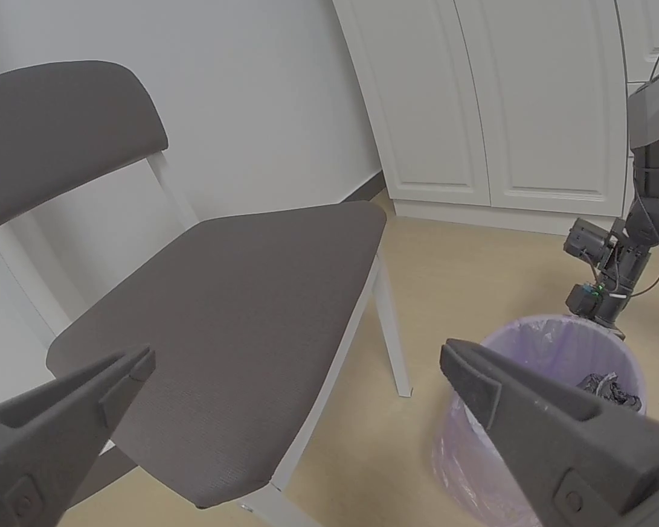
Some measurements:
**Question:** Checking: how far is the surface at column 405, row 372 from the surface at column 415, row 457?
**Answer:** 158 mm

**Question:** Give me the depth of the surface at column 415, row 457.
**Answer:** 532 mm

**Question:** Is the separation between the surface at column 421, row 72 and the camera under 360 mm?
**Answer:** No

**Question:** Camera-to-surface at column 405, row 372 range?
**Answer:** 602 mm

